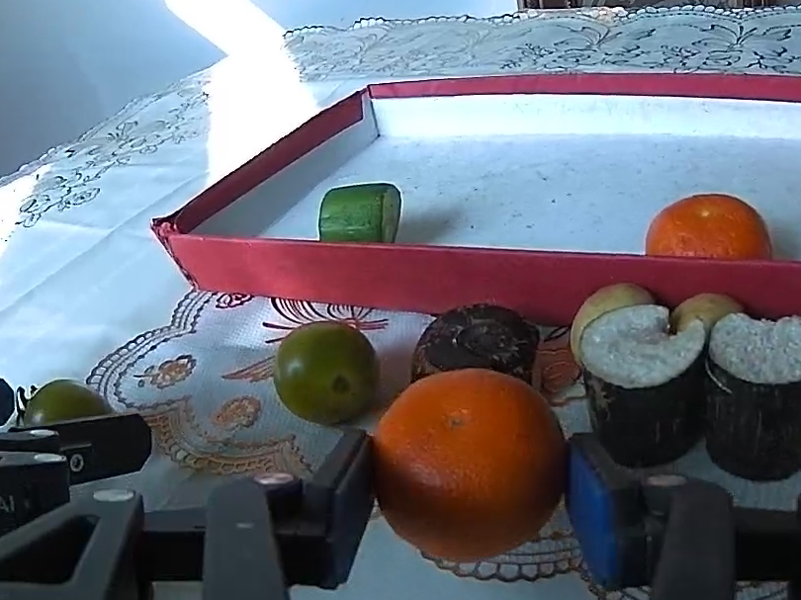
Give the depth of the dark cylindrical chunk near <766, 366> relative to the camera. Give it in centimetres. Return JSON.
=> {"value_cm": 17.5}
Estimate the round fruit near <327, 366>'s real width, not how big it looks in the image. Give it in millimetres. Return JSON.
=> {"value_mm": 34}
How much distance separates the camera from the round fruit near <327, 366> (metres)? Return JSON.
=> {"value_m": 0.224}
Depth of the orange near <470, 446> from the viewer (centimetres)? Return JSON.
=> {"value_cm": 12.5}
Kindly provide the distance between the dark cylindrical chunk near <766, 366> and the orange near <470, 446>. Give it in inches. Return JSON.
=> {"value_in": 3.6}
